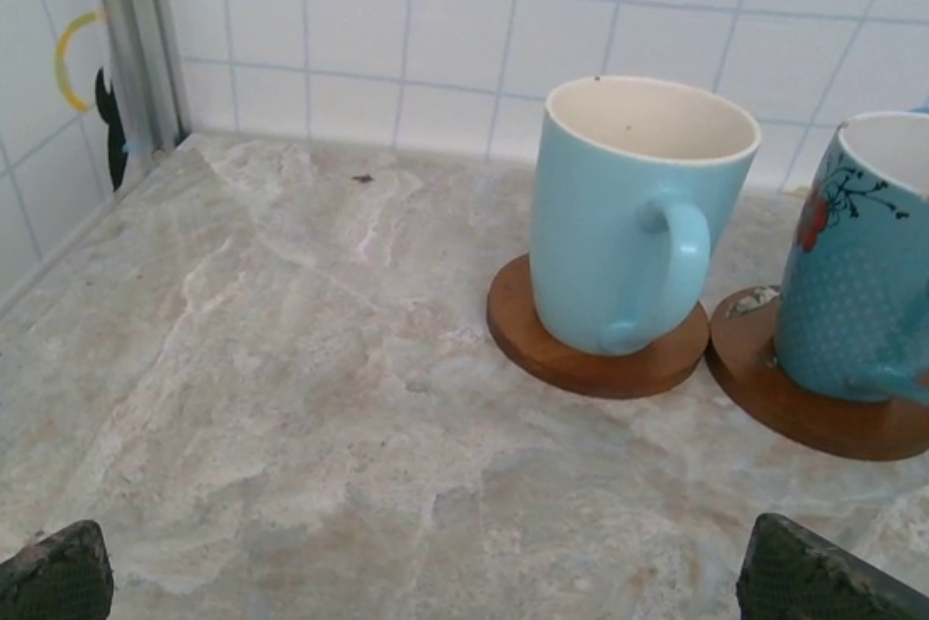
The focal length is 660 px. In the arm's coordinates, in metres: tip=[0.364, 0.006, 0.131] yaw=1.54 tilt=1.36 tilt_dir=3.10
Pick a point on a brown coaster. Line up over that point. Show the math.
Brown coaster: at (898, 430)
Spot straight below the gripper: below the image
Error right in the image ≈ 0.208 m
Error up in the image ≈ 0.132 m
Image right, in the arm's axes = (cos(yaw), sin(yaw)) = (cos(1.54), sin(1.54)) = (0.031, 1.000)
Image up, in the arm's axes = (-sin(yaw), cos(yaw)) = (-1.000, 0.031)
Move = error right × image right + error up × image up = 0.208 × (0.031, 1.000) + 0.132 × (-1.000, 0.031) = (-0.126, 0.212) m
Target = tip + move = (0.364, 0.006) + (-0.126, 0.212) = (0.238, 0.218) m
Length of the move = √((-0.126)² + 0.212²) = 0.247 m
Lined up before the move (within 0.02 m)? 0.247 ≥ 0.02, so no
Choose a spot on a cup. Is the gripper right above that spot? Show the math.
Cup: at (864, 313)
Spot straight below the gripper: below the image
Error right in the image ≈ 0.173 m
Error up in the image ≈ 0.142 m
Image right, in the arm's axes = (cos(yaw), sin(yaw)) = (cos(1.54), sin(1.54)) = (0.031, 1.000)
Image up, in the arm's axes = (-sin(yaw), cos(yaw)) = (-1.000, 0.031)
Move = error right × image right + error up × image up = 0.173 × (0.031, 1.000) + 0.142 × (-1.000, 0.031) = (-0.137, 0.177) m
Target = tip + move = (0.364, 0.006) + (-0.137, 0.177) = (0.227, 0.183) m
Length of the move = √((-0.137)² + 0.177²) = 0.224 m
Lined up (within 0.02 m)? 0.224 ≥ 0.02, so no
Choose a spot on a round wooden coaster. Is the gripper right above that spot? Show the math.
Round wooden coaster: at (657, 368)
Spot straight below the gripper: below the image
Error right in the image ≈ 0.114 m
Error up in the image ≈ 0.168 m
Image right, in the arm's axes = (cos(yaw), sin(yaw)) = (cos(1.54), sin(1.54)) = (0.031, 1.000)
Image up, in the arm's axes = (-sin(yaw), cos(yaw)) = (-1.000, 0.031)
Move = error right × image right + error up × image up = 0.114 × (0.031, 1.000) + 0.168 × (-1.000, 0.031) = (-0.164, 0.119) m
Target = tip + move = (0.364, 0.006) + (-0.164, 0.119) = (0.200, 0.125) m
Length of the move = √((-0.164)² + 0.119²) = 0.203 m
Lined up (within 0.02 m)? 0.203 ≥ 0.02, so no
